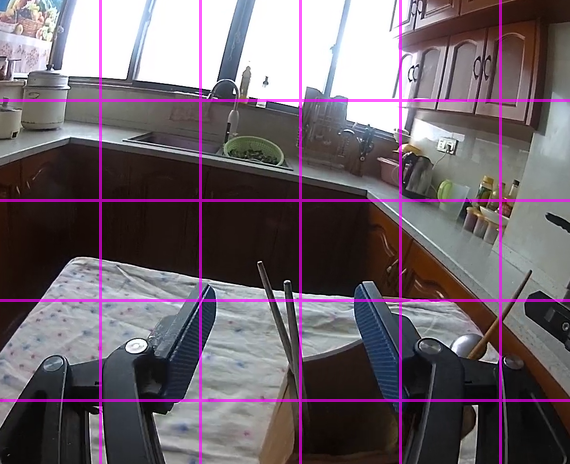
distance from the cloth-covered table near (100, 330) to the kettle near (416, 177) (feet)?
4.8

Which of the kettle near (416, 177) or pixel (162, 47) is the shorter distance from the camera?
kettle near (416, 177)

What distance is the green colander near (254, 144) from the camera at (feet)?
5.1

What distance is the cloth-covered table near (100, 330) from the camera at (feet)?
1.1

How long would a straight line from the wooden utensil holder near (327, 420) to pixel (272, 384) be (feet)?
0.5

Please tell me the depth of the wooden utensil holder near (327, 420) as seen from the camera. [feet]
0.6

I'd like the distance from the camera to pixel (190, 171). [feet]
4.0

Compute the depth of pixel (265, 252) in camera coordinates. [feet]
4.7

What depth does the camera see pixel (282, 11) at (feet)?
5.4

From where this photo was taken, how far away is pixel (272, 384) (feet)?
1.1

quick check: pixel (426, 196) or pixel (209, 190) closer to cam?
pixel (209, 190)

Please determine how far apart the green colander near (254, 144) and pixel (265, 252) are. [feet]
1.9

